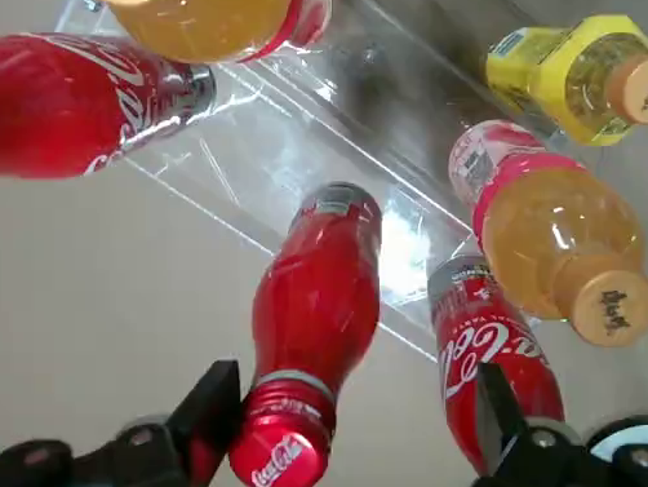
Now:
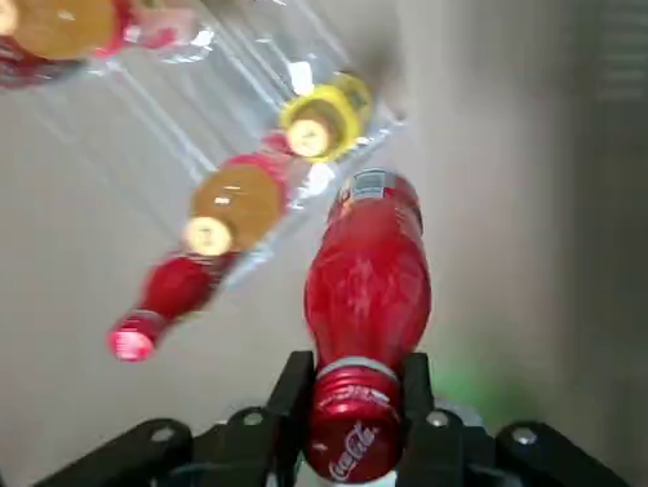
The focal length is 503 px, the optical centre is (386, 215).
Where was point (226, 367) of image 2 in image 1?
[422, 459]
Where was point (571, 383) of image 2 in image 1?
out of view
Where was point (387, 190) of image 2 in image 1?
moved
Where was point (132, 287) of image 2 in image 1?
hidden
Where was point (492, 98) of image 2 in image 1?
out of view
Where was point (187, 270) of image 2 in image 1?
[525, 376]
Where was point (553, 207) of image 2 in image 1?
out of view
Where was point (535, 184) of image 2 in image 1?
out of view
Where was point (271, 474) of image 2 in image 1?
on the gripper
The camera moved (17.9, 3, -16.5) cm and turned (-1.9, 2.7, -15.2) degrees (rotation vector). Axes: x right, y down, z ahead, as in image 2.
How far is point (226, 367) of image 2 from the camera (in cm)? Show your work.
In image 1: (422, 459)
Lens distortion: small
Without the rotation = (422, 459) rotated by (1.9, -2.7, 15.2) degrees = (336, 437)
Shift in x = 336 - 226 = 110 px
Pixels from centre = 336 - 386 = -50 px
Depth = (focal length * move right - pixels from centre * move ahead) / shift = (503 * 17.9 - (-50) * (-16.5)) / 110 = (9003.7 - 825) / 110 = 8178.7 / 110 = 74.4 cm
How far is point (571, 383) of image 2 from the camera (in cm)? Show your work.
In image 1: out of view, so can't triangulate
Estimated depth ~ 71.3 cm
